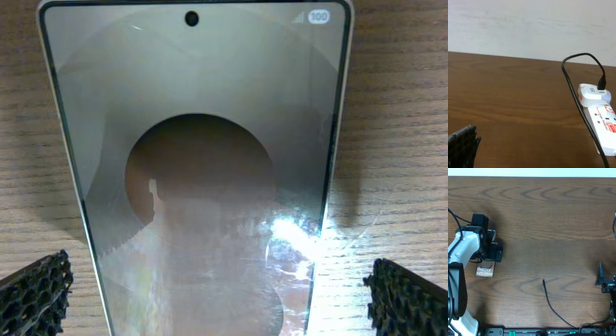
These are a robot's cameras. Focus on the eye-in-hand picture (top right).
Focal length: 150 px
**Question:** Give me the fingertip distance to the white adapter at (593, 94).
Options: 27.0 cm | 16.5 cm
**Answer:** 27.0 cm

**Question:** does the socket at (607, 123) fall within 60 cm of gripper tips
Options: No | Yes
**Answer:** Yes

